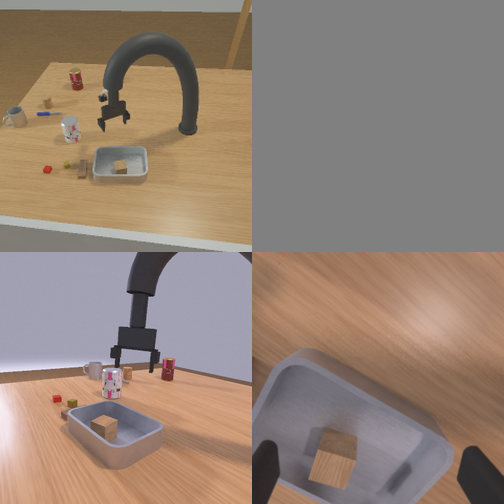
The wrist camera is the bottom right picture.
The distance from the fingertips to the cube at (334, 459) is 0.142 m.
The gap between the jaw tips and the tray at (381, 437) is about 0.177 m.
